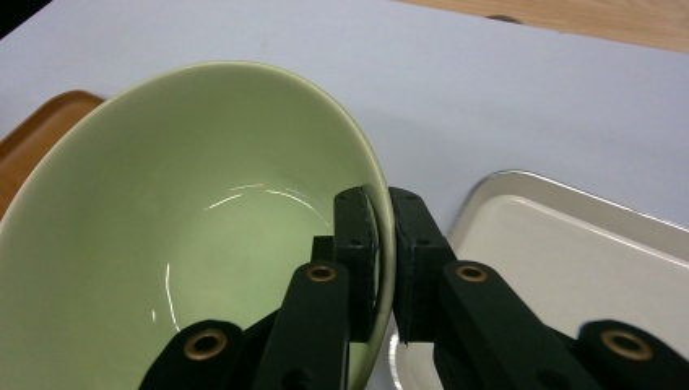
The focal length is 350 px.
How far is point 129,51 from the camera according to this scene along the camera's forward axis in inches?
15.09

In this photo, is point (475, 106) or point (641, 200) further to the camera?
point (475, 106)

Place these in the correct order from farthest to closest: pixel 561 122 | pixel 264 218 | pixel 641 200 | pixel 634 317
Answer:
pixel 561 122, pixel 641 200, pixel 634 317, pixel 264 218

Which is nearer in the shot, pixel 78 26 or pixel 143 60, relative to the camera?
pixel 143 60

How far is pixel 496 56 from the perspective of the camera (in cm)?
28.5

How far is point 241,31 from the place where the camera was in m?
0.364

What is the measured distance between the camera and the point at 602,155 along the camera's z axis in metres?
0.227

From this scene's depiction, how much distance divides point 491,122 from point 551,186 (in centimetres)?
7.0

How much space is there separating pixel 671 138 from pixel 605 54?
84mm

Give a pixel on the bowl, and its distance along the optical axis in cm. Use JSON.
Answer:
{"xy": [187, 236], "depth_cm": 13.5}

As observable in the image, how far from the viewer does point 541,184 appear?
0.683 ft

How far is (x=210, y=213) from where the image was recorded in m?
0.137

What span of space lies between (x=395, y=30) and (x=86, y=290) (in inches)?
12.16

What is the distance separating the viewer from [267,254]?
0.441ft

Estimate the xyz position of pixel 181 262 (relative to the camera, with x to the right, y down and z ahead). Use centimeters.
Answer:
(-6.2, 2.6, 13.4)

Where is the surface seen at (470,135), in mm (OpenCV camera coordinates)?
(91, -42, 252)

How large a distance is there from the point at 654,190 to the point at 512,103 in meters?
0.103

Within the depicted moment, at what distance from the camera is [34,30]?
444 millimetres
